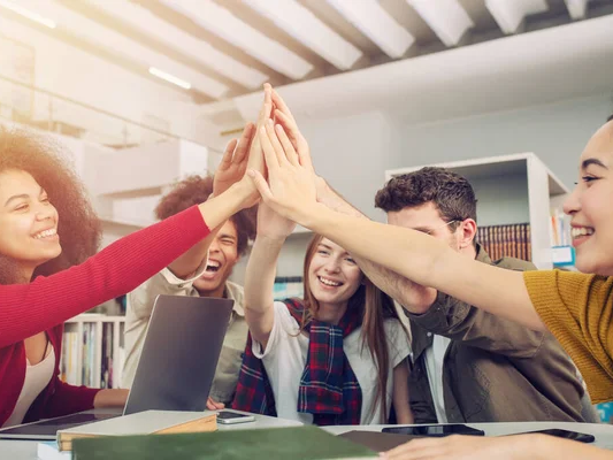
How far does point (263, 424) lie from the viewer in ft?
3.52

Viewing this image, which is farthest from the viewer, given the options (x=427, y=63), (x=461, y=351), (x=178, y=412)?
(x=427, y=63)

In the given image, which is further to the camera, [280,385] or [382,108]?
[382,108]

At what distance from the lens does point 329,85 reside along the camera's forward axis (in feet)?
14.9

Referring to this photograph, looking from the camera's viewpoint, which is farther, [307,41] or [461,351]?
[307,41]

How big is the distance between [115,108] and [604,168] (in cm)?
509

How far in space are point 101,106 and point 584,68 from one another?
12.8ft

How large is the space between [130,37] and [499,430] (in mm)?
4455

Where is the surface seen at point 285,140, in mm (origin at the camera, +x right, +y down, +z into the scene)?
(-49, -211, 1405)

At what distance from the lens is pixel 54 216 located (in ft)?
4.75

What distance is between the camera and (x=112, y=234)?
448 centimetres

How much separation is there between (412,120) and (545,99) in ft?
3.23

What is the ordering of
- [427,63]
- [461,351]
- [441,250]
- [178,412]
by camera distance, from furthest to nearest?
[427,63] > [461,351] > [441,250] > [178,412]

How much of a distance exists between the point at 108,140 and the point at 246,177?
4.11 m

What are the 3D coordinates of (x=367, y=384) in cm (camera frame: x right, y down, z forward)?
(16, 40, 155)

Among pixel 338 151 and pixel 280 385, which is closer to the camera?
pixel 280 385

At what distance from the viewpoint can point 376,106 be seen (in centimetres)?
455

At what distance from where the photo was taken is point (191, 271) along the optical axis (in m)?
1.57

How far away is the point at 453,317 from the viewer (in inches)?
51.2

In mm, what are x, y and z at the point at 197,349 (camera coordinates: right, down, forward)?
(-206, 224, 1115)

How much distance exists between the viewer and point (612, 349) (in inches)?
40.6

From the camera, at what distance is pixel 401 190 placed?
164 cm

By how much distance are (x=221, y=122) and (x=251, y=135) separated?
14.6 feet
